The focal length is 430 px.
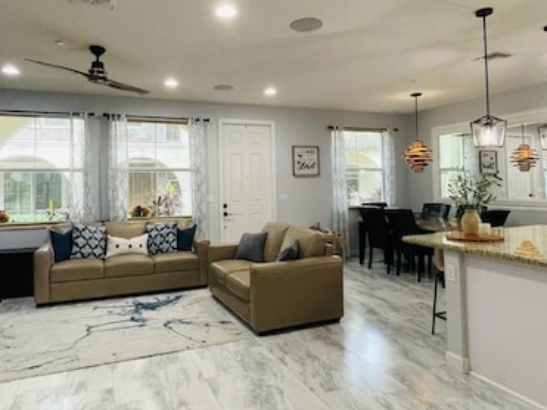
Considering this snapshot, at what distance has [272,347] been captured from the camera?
361 centimetres

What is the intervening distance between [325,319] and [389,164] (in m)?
4.37

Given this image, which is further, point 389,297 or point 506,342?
point 389,297

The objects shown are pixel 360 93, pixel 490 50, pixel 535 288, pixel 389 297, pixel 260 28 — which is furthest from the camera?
pixel 360 93

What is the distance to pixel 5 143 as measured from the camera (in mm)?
5275

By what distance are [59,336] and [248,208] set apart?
3.49 m

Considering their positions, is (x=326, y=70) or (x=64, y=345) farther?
(x=326, y=70)

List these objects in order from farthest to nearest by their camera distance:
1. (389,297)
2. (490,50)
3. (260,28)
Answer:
(389,297) → (490,50) → (260,28)

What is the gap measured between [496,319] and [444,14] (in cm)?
223

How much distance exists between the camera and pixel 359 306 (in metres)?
4.70

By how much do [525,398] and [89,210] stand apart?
499cm

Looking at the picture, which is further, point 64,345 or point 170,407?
point 64,345

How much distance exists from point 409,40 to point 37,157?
4704 millimetres

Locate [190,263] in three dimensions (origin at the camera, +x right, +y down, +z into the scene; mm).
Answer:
(-1029, 703, 5258)

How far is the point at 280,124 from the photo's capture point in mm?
6890

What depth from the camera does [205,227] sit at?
6338mm

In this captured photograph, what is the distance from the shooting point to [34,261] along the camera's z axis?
4.56 m

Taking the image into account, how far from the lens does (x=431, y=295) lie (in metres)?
5.06

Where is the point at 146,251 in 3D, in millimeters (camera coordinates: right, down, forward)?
(-1601, 569, 5309)

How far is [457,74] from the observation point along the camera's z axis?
201 inches

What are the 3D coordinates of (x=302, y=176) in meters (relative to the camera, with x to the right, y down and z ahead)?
(0.47, -0.50, 7.11)

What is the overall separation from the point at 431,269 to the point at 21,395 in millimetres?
5264

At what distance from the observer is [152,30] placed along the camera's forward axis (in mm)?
3373
